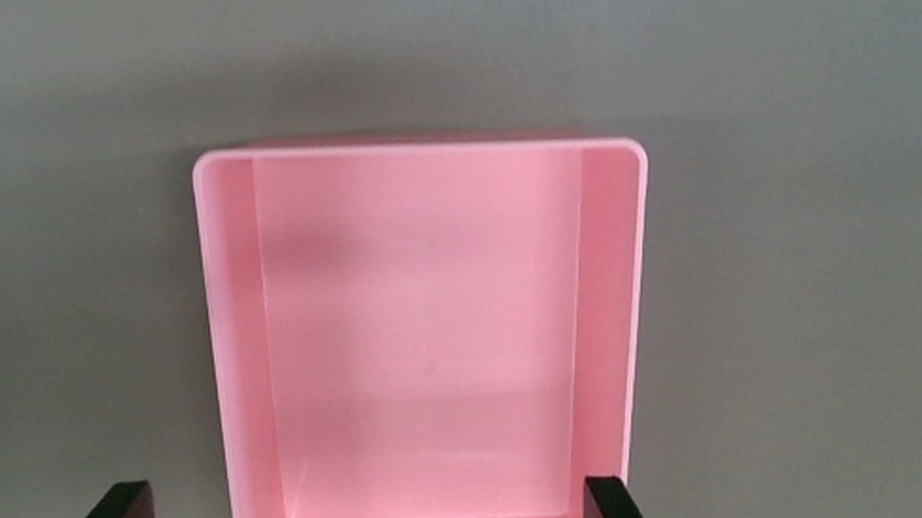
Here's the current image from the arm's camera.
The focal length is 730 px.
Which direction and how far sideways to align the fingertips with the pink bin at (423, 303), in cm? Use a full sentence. Lining my fingers up with the pink bin at (423, 303) takes a sideways move of 1.8 cm right.
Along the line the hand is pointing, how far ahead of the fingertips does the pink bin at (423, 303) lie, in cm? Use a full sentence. The remaining forward travel before the fingers are even with the pink bin at (423, 303) is 34.5 cm.
